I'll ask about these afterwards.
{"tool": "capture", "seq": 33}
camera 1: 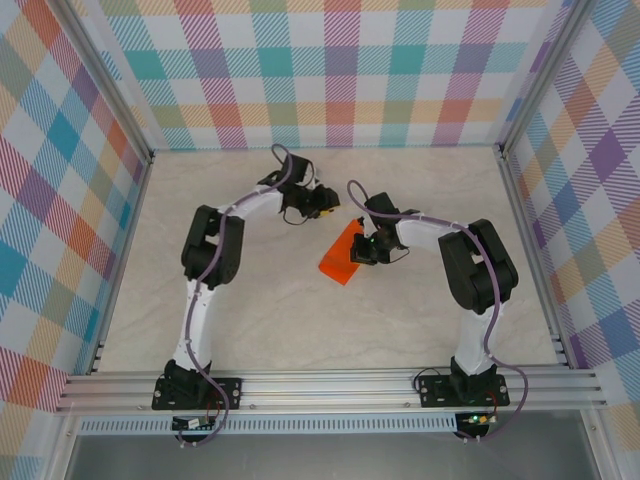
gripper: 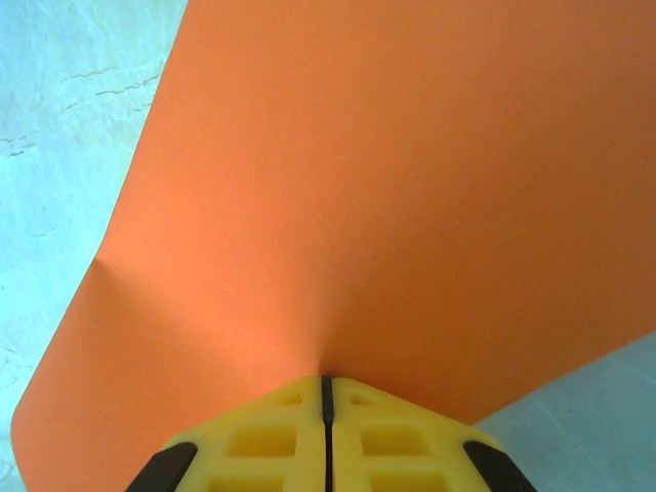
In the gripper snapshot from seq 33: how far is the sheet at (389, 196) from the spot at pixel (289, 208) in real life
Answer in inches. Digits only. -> 0.8
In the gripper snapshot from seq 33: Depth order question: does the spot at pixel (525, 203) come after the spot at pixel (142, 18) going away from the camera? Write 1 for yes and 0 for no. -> 0
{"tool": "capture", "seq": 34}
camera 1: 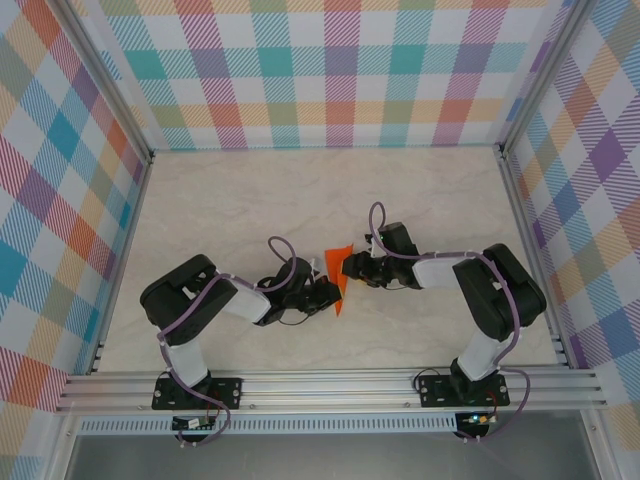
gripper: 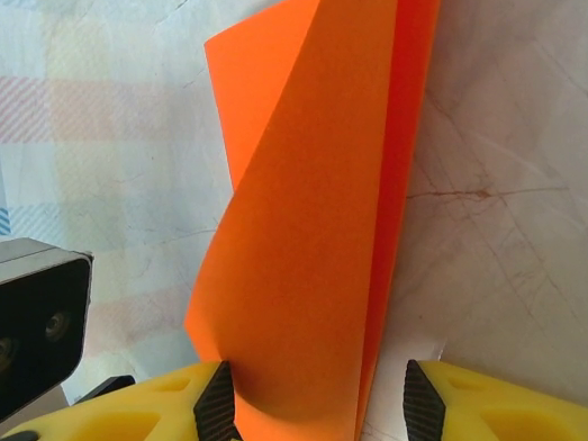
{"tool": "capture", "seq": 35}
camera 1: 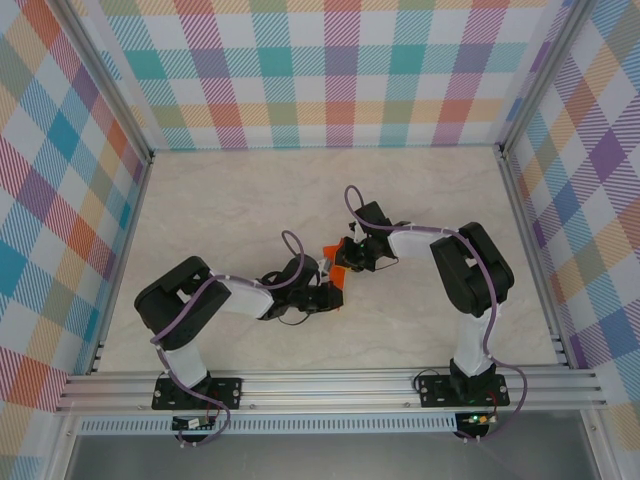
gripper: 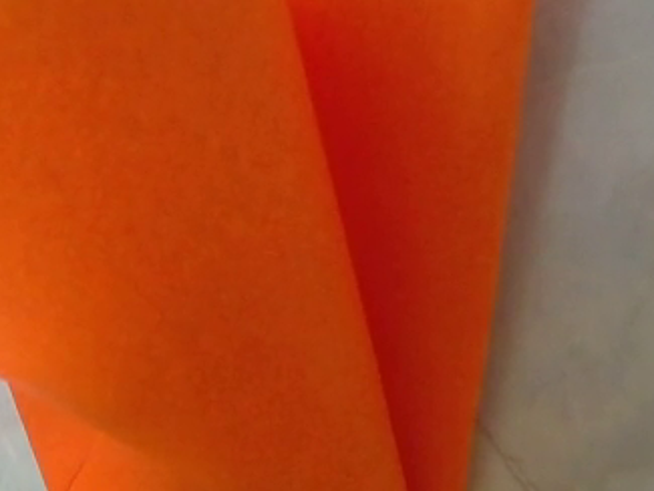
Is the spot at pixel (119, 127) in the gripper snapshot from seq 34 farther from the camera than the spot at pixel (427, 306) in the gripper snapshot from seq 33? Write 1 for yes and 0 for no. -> 1
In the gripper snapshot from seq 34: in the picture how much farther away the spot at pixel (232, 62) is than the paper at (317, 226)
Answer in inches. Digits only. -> 1.8
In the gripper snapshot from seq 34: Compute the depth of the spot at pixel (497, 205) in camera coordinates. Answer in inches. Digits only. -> 3.1
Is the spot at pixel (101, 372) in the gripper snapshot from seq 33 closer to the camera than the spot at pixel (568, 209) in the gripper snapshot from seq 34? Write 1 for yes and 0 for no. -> 0
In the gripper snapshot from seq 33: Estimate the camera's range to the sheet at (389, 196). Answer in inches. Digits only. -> 2.8
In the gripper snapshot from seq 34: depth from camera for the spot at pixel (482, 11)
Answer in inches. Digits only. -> 2.9
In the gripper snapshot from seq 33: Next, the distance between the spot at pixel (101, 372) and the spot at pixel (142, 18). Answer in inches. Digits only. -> 4.1
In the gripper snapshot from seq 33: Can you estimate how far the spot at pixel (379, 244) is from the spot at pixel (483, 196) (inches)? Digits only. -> 0.8
